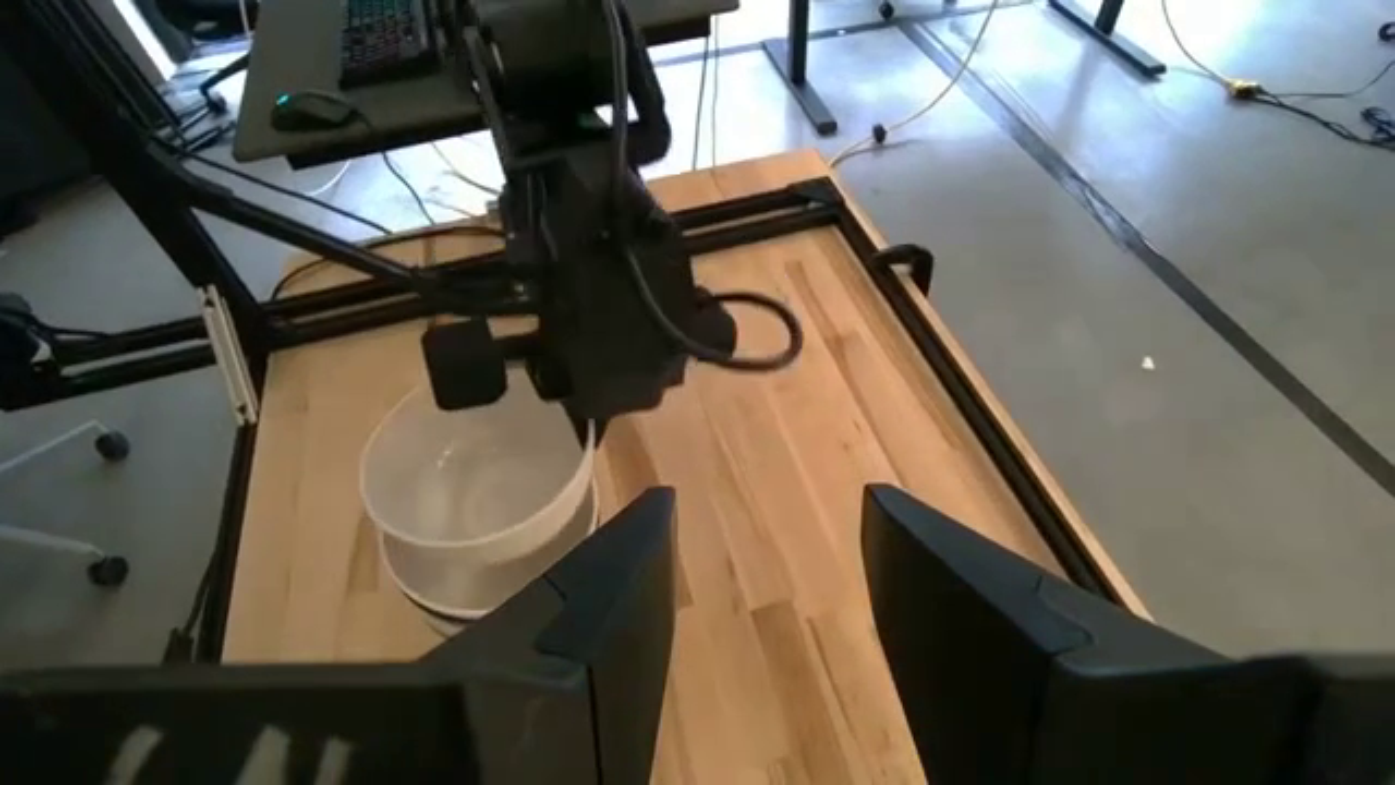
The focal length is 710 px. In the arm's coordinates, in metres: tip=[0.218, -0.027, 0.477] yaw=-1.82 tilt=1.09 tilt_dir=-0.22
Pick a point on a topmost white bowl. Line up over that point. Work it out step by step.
Topmost white bowl: pixel (471, 491)
Spot straight below the gripper: below the image
Offset right in the image ~ -0.204 m
Offset up in the image ~ 0.229 m
Image right, in the arm's axes = (cos(yaw), sin(yaw)) = (cos(-1.82), sin(-1.82)) = (-0.247, -0.969)
Image up, in the arm's axes = (-sin(yaw), cos(yaw)) = (0.969, -0.247)
Move = offset right * image right + offset up * image up = -0.204 * (-0.247, -0.969) + 0.229 * (0.969, -0.247) = (0.272, 0.141) m
New position = tip + move = (0.218, -0.027) + (0.272, 0.141) = (0.490, 0.114) m
Distance to move = sqrt(0.272**2 + 0.141**2) = 0.306 m
Lined up before the move (within 0.02 m)? 0.306 >= 0.02, so no
